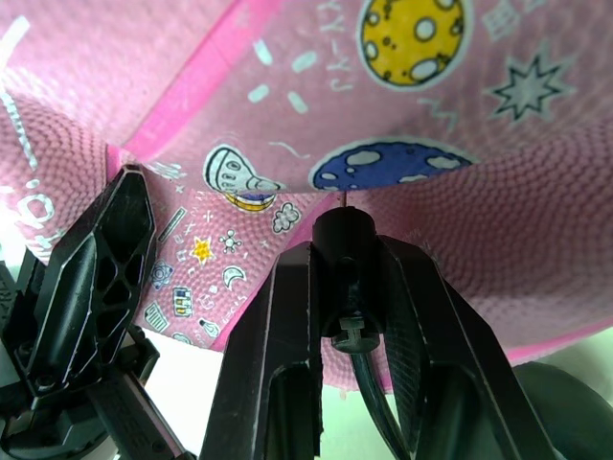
**Question:** What depth does the camera see point (175, 287) at? Use inches. Round it. Reply in plain English.
**Answer:** Point (175, 287) sits about 5 inches away.

**Question:** how about point (551, 205), is it farther than 1.2 inches from the camera
**Answer:** yes

**Question:** Looking at this photo, what's the depth of point (536, 290)? Use inches. Round it. Reply in plain English.
**Answer:** Roughly 3 inches.

**Question:** Answer this for the image: point (545, 319) closer to the camera than point (121, 334)?
**Answer:** yes

**Question:** What's the camera's distance to point (156, 228)? Use inches. Round it. Reply in plain English.
**Answer:** About 5 inches from the camera.

**Question:** Could you work out the distance between point (121, 334) and point (545, 319)? Use inches. Round it. Reply in plain English.
**Answer:** About 5 inches apart.

**Question:** Kindly provide the distance between point (551, 205) and point (156, 228). Use inches. Round it. Reply in plain English.
**Answer:** 4 inches or so.

